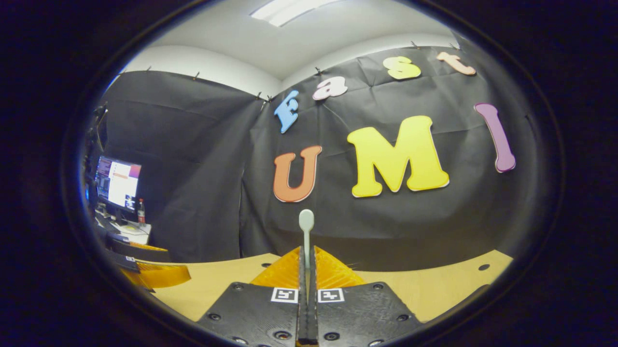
The camera is separated from the surface at column 377, row 181 by 20.5 inches.
The surface at column 349, row 89 lies at roughly 28.0 inches from the camera.
Of the surface at column 303, row 250 and the surface at column 386, row 103, the shallower in depth is the surface at column 303, row 250.
Of the surface at column 421, row 197 and the surface at column 212, row 179, the more distant from the viewpoint is the surface at column 212, row 179.
The surface at column 248, row 192 sits 36.8 inches from the camera.
Measured point to point, the surface at column 303, row 250 and the surface at column 386, row 103 are 28.5 inches apart.
